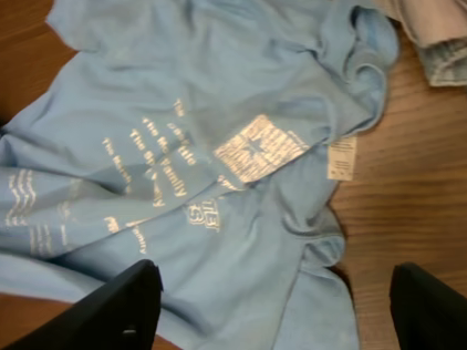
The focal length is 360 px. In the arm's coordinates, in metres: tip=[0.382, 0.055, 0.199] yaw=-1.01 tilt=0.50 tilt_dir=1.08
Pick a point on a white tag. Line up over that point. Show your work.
White tag: at (342, 148)
Spot straight below the gripper: (341, 192)
Error right in the image ≈ 0.000 m
Error up in the image ≈ 0.036 m
Image right, in the arm's axes = (cos(yaw), sin(yaw)) = (cos(-1.01), sin(-1.01)) = (0.532, -0.847)
Image up, in the arm's axes = (-sin(yaw), cos(yaw)) = (0.847, 0.532)
Move = error right · image right + error up · image up = 0.000 · (0.532, -0.847) + 0.036 · (0.847, 0.532) = (0.030, 0.019) m
New position = tip + move = (0.382, 0.055) + (0.030, 0.019) = (0.412, 0.074) m
Distance to move = √(0.030² + 0.019²) = 0.036 m
Lined up to begin with (within 0.02 m)? 0.036 ≥ 0.02, so no
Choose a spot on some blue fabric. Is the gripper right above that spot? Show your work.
Blue fabric: at (158, 165)
Spot straight below the gripper: (341, 192)
Error right in the image ≈ -0.172 m
Error up in the image ≈ 0.018 m
Image right, in the arm's axes = (cos(yaw), sin(yaw)) = (cos(-1.01), sin(-1.01)) = (0.532, -0.847)
Image up, in the arm's axes = (-sin(yaw), cos(yaw)) = (0.847, 0.532)
Move = error right · image right + error up · image up = -0.172 · (0.532, -0.847) + 0.018 · (0.847, 0.532) = (-0.076, 0.155) m
New position = tip + move = (0.382, 0.055) + (-0.076, 0.155) = (0.306, 0.210) m
Distance to move = √((-0.076)² + 0.155²) = 0.173 m
Lined up (within 0.02 m)? 0.173 ≥ 0.02, so no
